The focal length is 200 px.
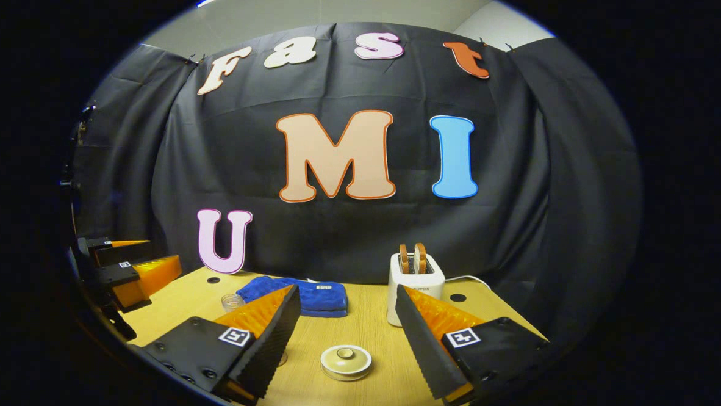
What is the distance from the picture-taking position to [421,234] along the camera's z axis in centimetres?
61.6

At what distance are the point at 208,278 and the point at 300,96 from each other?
83.8 cm

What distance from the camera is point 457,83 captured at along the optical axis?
54.5 cm

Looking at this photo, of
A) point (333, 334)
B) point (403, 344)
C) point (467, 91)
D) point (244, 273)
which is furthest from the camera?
point (244, 273)

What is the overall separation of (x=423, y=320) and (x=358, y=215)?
0.549 m

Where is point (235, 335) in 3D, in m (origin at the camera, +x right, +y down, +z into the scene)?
(-0.059, 0.072, 0.057)

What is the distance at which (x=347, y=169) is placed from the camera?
2.014 ft

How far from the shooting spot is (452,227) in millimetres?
588

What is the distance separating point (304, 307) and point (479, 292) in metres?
0.553

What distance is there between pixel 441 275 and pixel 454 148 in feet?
1.446

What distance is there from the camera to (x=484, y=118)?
0.544m

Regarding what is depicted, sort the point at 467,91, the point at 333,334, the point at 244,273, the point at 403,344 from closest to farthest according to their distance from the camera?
the point at 403,344
the point at 333,334
the point at 467,91
the point at 244,273

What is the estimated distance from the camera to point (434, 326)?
83 mm

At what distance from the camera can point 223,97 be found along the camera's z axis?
0.564 metres

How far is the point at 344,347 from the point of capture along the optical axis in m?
0.320

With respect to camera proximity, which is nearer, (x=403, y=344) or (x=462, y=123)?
(x=403, y=344)

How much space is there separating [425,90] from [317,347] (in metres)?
0.910

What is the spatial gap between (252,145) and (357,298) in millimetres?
691

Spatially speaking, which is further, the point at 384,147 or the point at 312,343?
the point at 384,147

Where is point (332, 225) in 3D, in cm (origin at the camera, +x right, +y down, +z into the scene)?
(-9.5, 8.6, 64.9)

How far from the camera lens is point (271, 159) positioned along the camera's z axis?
604 millimetres

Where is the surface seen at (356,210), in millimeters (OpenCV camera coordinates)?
(-13, 29, 633)

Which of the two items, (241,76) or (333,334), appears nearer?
(333,334)
